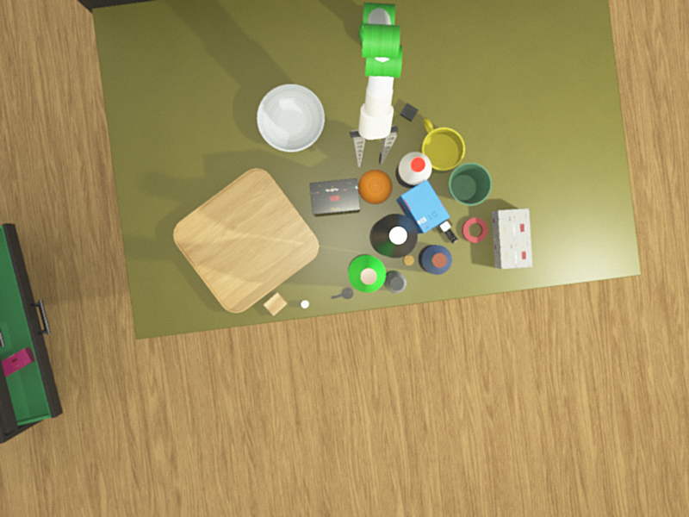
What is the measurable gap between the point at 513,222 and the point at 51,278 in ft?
5.312

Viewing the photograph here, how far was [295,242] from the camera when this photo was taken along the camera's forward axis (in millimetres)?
1753

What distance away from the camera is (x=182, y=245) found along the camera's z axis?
1.754 m

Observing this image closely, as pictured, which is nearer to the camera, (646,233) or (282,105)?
(282,105)

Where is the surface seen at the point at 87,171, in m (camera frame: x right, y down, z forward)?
(-0.851, -0.290, 2.566)

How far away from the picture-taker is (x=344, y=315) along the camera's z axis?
2.575 m

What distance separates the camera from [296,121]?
174.7 cm

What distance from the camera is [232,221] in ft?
5.749

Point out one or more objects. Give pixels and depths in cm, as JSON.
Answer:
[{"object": "bottle", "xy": [394, 282], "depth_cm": 162.4}, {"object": "bolt", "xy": [447, 230], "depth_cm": 173.3}]

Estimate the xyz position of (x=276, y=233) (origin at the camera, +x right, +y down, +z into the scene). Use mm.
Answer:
(-153, -57, 1753)

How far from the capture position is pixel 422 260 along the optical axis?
5.443 ft

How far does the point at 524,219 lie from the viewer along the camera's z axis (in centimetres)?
167.7

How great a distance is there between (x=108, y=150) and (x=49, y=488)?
1.143 metres

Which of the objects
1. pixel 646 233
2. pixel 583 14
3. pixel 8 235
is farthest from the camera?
pixel 646 233

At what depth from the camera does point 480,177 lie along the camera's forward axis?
1703 mm

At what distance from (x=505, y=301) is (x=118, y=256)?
4.249ft

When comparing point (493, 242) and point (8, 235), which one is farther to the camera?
point (8, 235)

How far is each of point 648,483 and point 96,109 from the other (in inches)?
87.39
